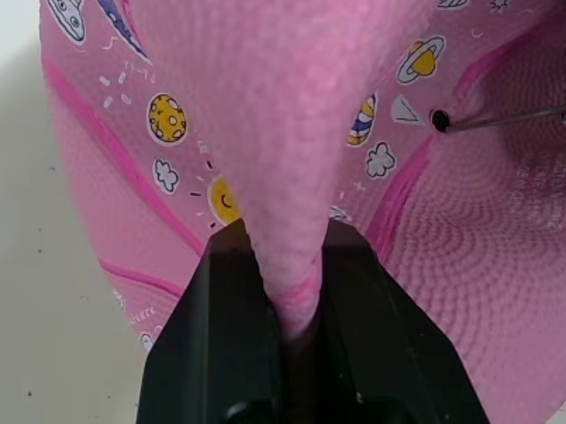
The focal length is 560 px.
[INFO] point (483, 216) depth estimate: 0.134 m.
[INFO] camera-nearest of point (552, 96) and the pink cap @ (335, 92): The pink cap @ (335, 92).
[INFO] distance the pink cap @ (335, 92) to point (348, 282): 0.024 m.
[INFO] Euclidean distance point (434, 217) to point (524, 155): 0.034 m.
[INFO] point (348, 282) depth: 0.071 m.
[INFO] 3D distance between point (169, 350) and point (103, 40): 0.074 m.
[INFO] distance camera to point (434, 217): 0.132 m.
[INFO] depth at point (524, 155): 0.147 m.
